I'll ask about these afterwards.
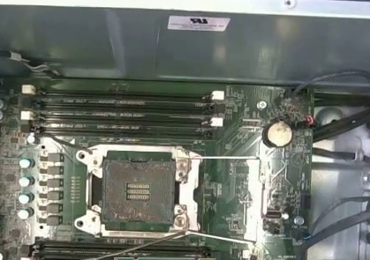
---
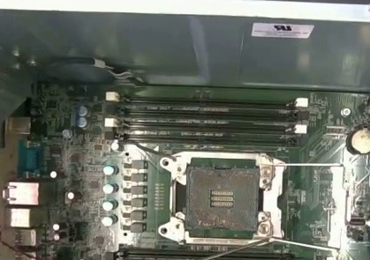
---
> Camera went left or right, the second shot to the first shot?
right
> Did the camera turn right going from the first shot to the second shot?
no
